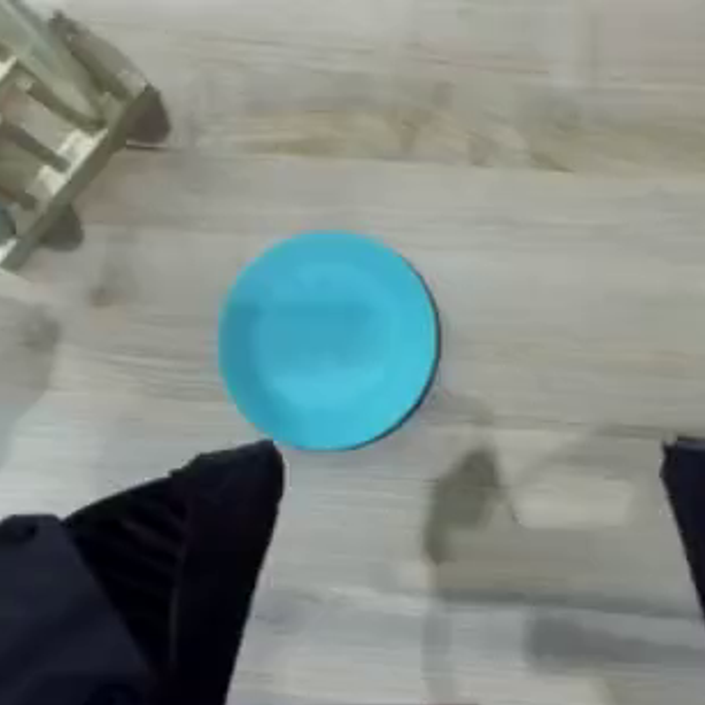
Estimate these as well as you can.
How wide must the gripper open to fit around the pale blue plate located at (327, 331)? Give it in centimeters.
11.4cm
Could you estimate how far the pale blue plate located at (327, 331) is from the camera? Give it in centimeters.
43.6cm.
